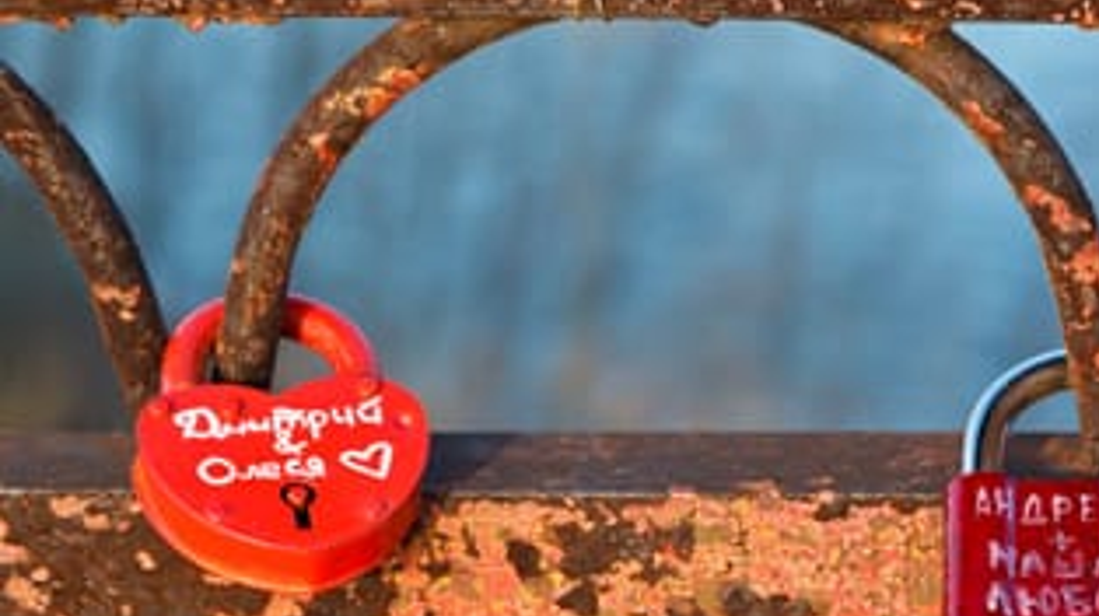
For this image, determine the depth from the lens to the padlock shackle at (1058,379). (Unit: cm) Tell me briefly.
The padlock shackle at (1058,379) sits 97.3 cm from the camera.
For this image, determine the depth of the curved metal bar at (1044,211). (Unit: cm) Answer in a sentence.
The curved metal bar at (1044,211) sits 91.8 cm from the camera.
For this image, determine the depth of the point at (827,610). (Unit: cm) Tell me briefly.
The point at (827,610) sits 95.1 cm from the camera.
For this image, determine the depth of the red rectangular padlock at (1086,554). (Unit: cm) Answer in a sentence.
The red rectangular padlock at (1086,554) sits 93.9 cm from the camera.
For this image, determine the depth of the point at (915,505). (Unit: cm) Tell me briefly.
The point at (915,505) sits 94.7 cm from the camera.
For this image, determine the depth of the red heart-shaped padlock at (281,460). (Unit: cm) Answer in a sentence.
The red heart-shaped padlock at (281,460) sits 95.1 cm from the camera.
